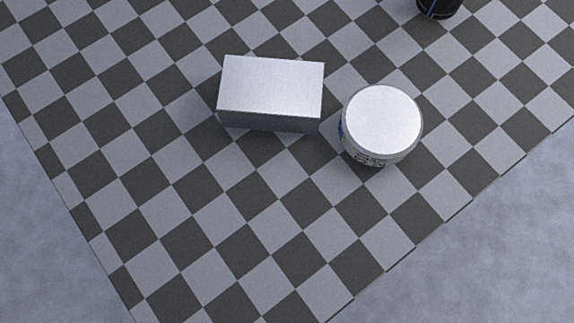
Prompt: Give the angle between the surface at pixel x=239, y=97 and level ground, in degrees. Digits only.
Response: 0

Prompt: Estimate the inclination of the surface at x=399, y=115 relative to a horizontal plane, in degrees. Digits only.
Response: 0

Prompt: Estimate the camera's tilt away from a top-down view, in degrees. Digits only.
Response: 17

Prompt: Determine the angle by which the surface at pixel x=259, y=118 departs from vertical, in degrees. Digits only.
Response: 0

